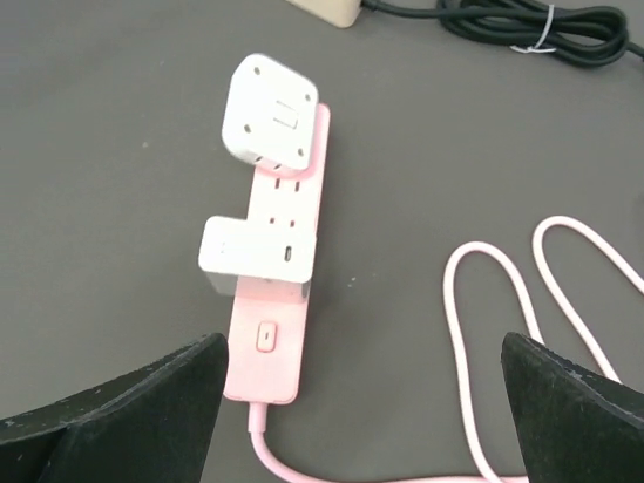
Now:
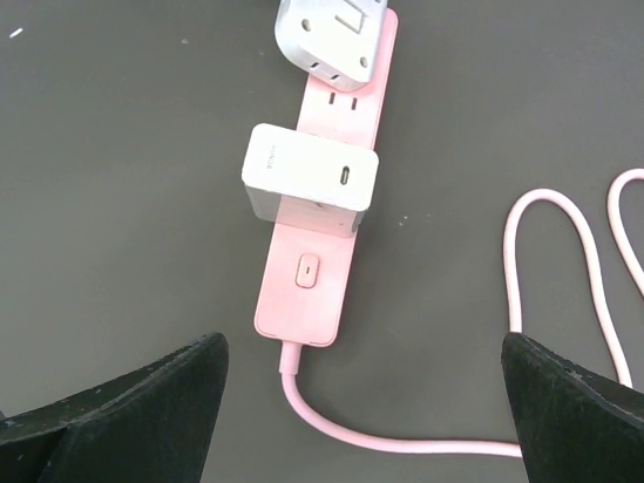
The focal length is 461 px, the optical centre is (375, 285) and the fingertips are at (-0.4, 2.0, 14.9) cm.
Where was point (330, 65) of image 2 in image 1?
[272, 159]
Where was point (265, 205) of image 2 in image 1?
[223, 283]
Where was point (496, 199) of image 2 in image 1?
[432, 255]
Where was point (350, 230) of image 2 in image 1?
[301, 297]
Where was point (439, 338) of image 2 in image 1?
[394, 385]
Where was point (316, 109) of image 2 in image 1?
[263, 195]
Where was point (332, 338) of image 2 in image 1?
[294, 395]
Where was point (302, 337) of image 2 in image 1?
[266, 396]
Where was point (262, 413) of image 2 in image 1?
[235, 472]
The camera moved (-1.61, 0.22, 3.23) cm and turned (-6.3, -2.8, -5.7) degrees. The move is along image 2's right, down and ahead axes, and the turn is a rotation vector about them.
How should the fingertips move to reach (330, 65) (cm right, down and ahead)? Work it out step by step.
Match in image 1: (272, 159)
Lens distortion: small
Corrected for the turn = (272, 159) rotated by (6.3, 2.8, 5.7) degrees = (308, 95)
Shift in y = 95 - 65 = 30 px
Pixels from centre = 95 - 285 = -190 px
Depth = (focal length * move down - pixels from centre * move ahead) / shift = (461 * 0.22 - (-190) * 3.23) / 30 = (101.42 - (-613.7)) / 30 = 715.12 / 30 = 23.8 cm
Right of the camera = (x - centre x) * depth / focal length = (330 - 375) * 23.8 / 461 = -2.3 cm
Down from the camera = (y - centre y) * depth / focal length = (65 - 285) * 23.8 / 461 = -11.4 cm
Offset = (right, down, depth) - fingertips = (-2.3, -11.4, 23.8) - (-0.4, 2.0, 14.9) = (-1.9, -13.4, 8.9) cm
Is that point where the fingertips would close? no
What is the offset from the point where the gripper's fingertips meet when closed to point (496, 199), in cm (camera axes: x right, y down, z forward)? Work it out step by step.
Match in image 1: (432, 255)
Lens distortion: small
Corrected for the turn = (432, 255) rotated by (6.3, 2.8, 5.7) degrees = (461, 210)
Shift in x = 461 - 496 = -35 px
Pixels from centre = 461 - 375 = 86 px
Depth = (focal length * move right - pixels from centre * move ahead) / shift = (461 * (-1.61) - 86 * 3.23) / (-35) = (-742.21 - 277.78) / (-35) = -1019.99 / (-35) = 29.1 cm
Right of the camera = (x - centre x) * depth / focal length = (496 - 375) * 29.1 / 461 = 7.6 cm
Down from the camera = (y - centre y) * depth / focal length = (199 - 285) * 29.1 / 461 = -5.4 cm
Offset = (right, down, depth) - fingertips = (7.6, -5.4, 29.1) - (-0.4, 2.0, 14.9) = (8.0, -7.4, 14.2) cm
Is that point where the fingertips would close? no
